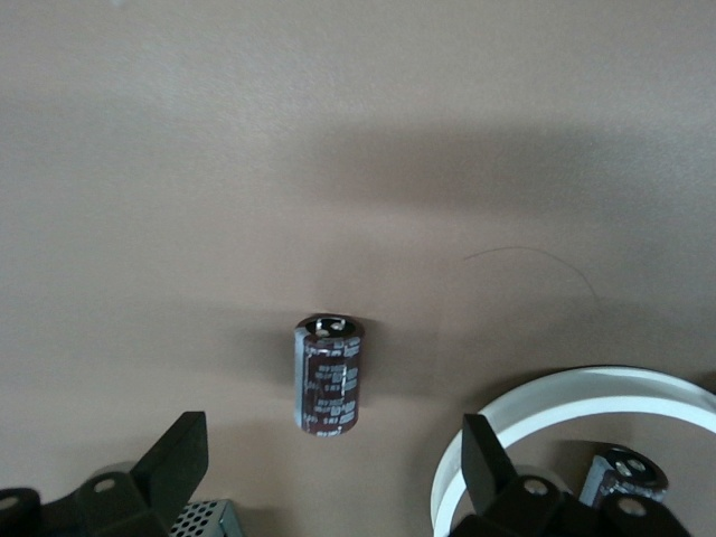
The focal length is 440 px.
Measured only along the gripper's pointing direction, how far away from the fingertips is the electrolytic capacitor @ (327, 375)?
Approx. 0.017 m.

